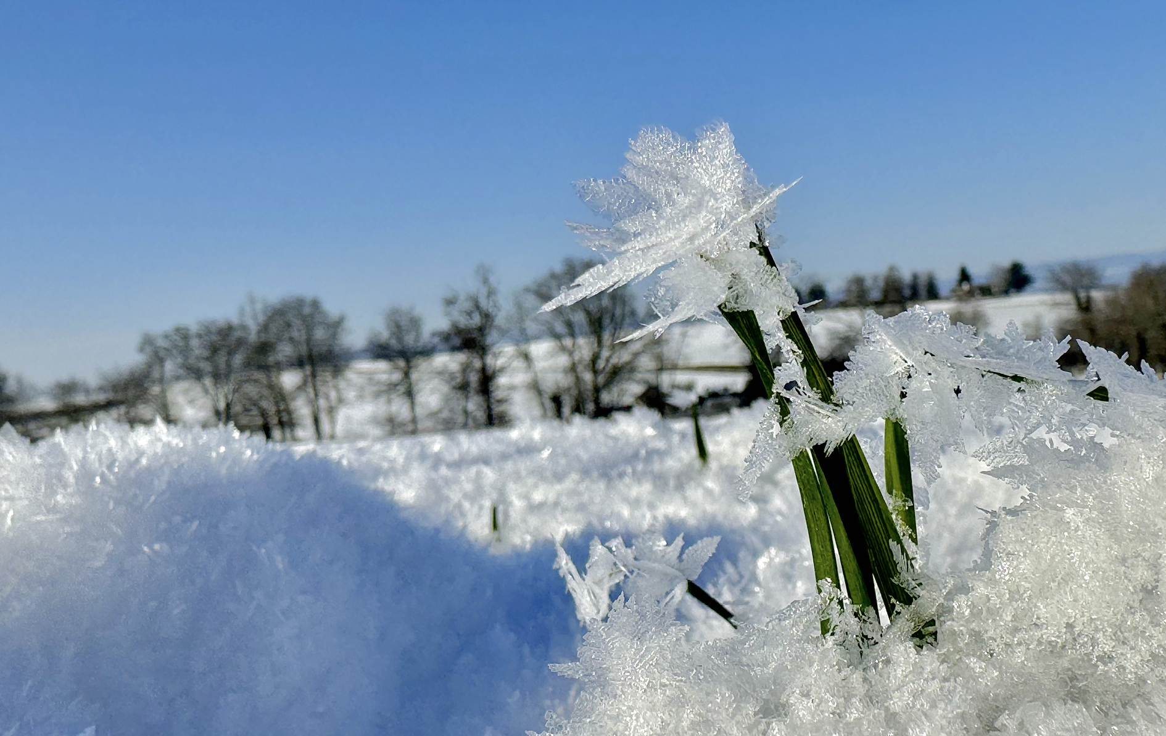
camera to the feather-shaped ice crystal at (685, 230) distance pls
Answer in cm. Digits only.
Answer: 10.6
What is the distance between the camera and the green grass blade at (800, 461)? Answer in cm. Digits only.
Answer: 11.8
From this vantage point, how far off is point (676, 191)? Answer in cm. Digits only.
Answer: 11.1
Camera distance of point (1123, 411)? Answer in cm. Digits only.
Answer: 10.9
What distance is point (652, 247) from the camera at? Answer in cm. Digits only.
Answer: 10.7
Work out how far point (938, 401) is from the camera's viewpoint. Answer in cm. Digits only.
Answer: 10.6
